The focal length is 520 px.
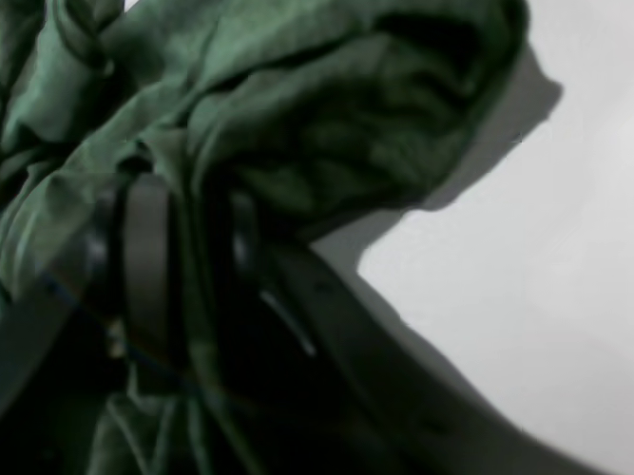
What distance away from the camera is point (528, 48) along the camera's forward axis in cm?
13.6

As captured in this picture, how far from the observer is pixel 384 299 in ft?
0.47

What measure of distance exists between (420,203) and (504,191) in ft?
0.06

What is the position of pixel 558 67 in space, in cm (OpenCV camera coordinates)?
(5.4, -3.9, 13.3)

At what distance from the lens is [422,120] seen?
4.67 inches

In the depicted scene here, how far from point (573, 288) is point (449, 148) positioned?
0.04 meters

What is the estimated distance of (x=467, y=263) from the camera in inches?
5.31

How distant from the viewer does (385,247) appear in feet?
0.47

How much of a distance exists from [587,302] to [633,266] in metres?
0.01

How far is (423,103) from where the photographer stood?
11.6 cm

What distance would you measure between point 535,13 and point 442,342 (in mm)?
82

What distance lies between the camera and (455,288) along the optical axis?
13.5 centimetres

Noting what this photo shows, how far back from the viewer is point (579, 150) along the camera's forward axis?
0.416 ft

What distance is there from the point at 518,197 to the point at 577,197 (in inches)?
0.45

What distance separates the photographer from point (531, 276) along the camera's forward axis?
12.8cm

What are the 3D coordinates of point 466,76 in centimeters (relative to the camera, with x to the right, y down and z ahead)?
(3.0, -3.3, 11.6)

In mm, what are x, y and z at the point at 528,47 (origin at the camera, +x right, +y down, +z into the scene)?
(49, -45, 137)

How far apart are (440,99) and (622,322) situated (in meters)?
0.06
